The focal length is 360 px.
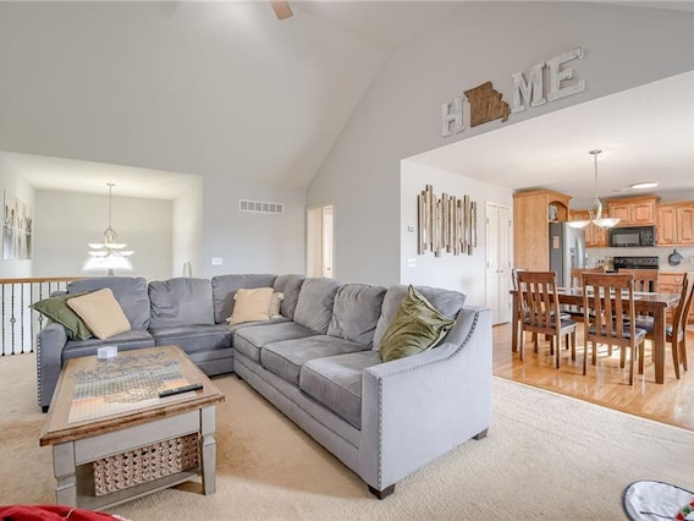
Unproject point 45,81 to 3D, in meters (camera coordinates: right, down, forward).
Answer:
(-3.32, -1.98, 3.96)

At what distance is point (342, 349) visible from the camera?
2.68m

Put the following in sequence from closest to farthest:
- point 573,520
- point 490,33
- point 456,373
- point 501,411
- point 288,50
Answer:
point 573,520 < point 456,373 < point 501,411 < point 490,33 < point 288,50

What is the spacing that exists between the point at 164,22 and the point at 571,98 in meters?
4.08

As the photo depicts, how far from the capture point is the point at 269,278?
437cm

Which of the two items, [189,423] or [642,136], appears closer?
[189,423]

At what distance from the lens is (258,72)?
15.1ft

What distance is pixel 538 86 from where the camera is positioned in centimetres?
319

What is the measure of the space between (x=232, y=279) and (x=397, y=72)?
3449 millimetres

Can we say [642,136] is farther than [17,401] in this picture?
Yes

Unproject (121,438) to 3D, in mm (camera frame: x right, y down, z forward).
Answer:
(-1002, 790, 1591)

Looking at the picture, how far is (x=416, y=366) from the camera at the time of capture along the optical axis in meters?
1.83

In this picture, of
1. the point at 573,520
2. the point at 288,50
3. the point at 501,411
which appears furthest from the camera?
the point at 288,50

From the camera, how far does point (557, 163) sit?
15.4 ft

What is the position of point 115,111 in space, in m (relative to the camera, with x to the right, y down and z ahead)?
(-2.90, -1.86, 4.49)

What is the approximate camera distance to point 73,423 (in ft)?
4.96

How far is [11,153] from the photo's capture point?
15.3 feet

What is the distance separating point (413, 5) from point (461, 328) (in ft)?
12.1

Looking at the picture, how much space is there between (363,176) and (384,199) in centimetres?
65

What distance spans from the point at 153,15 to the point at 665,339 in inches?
236

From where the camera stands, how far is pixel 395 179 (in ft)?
16.0

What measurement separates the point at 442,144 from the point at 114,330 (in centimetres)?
387
